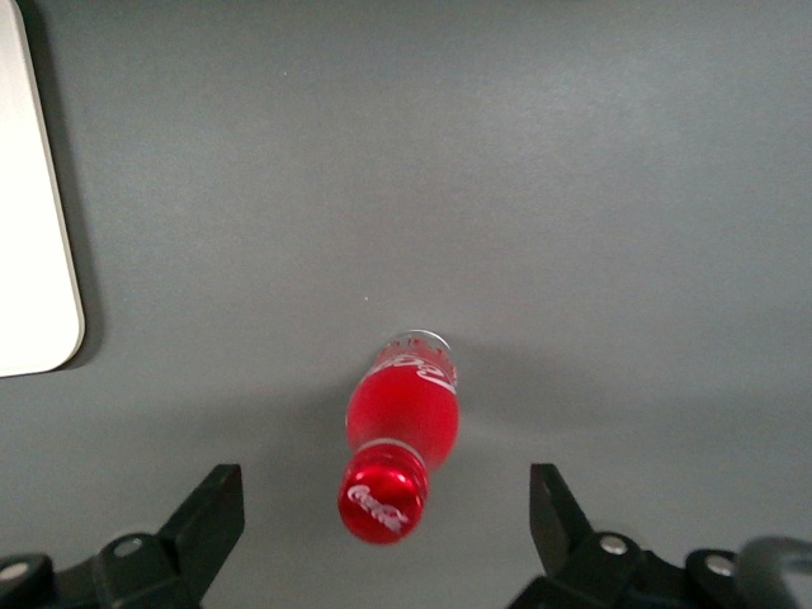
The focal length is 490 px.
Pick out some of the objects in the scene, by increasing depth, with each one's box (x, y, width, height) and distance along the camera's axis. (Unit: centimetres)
1. red coca-cola bottle: [339, 330, 119, 214]; 19.3 cm
2. white rectangular board: [0, 0, 84, 377]; 33.3 cm

